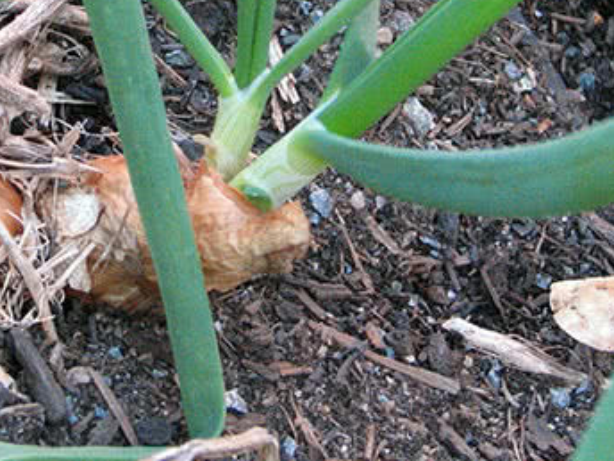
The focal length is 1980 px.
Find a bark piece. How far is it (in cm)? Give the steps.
Pixel: (513, 351)
Edge pixels: (445, 322), (582, 381)
Apparent span = sqrt((582 - 445)^2 + (381 - 322)^2) = 149 px
Actual span ≈ 4.1 cm
Distance = focal length * actual span / apparent span = 1980 * 4.1 / 149 = 54.5 cm
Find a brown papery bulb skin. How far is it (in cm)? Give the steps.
Pixel: (211, 220)
Edge pixels: (56, 231), (311, 238)
Apparent span = sqrt((311 - 56)^2 + (238 - 231)^2) = 255 px
Actual span ≈ 6.6 cm
Distance = focal length * actual span / apparent span = 1980 * 6.6 / 255 = 51.2 cm
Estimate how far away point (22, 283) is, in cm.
50.8
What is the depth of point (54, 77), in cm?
56.6
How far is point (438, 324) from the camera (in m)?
0.547
